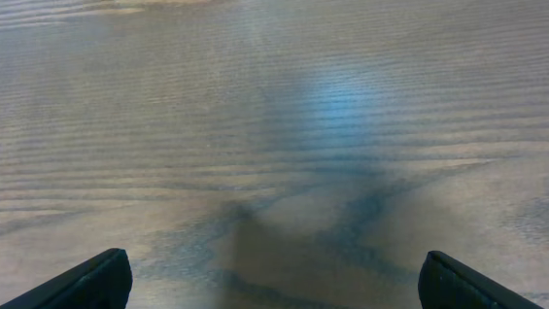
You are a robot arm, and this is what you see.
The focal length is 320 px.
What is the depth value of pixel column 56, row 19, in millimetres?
around 282 mm
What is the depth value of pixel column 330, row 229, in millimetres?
around 180 mm
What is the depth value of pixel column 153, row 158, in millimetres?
around 211 mm
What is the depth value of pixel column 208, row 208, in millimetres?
around 192 mm
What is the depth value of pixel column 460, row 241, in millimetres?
around 172 mm
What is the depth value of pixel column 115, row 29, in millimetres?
around 269 mm
